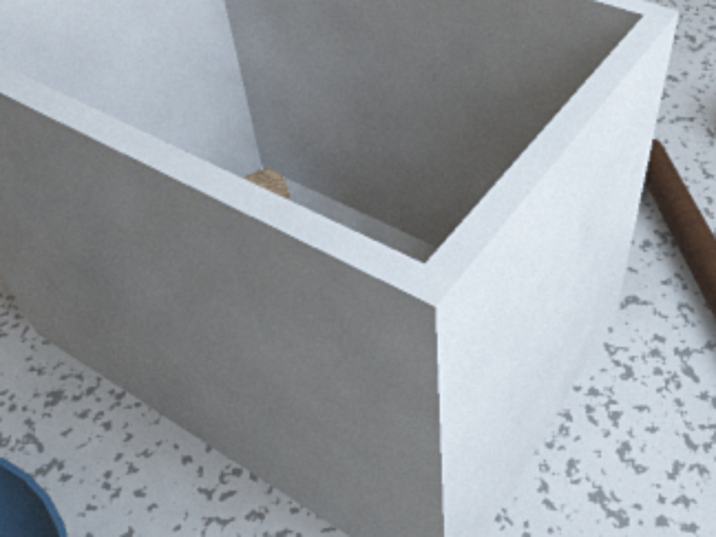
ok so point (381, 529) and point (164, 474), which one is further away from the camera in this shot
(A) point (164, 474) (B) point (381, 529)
A

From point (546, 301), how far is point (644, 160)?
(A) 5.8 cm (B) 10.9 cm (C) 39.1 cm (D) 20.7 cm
B

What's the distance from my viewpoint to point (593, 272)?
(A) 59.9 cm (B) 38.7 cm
B

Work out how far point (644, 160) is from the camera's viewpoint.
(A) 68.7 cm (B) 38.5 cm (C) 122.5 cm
B

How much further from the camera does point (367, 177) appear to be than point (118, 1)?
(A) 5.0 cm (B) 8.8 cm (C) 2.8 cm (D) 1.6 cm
B

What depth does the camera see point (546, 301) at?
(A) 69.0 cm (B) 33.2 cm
B

